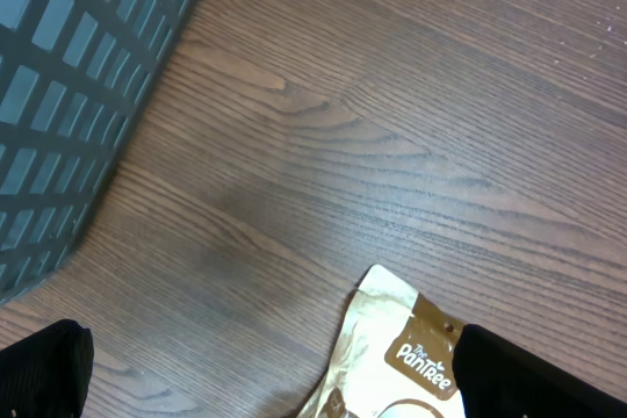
> How long is a straight line from the fingertips to the packet at (x=389, y=381) (millimeters)?
Close to 244 mm.
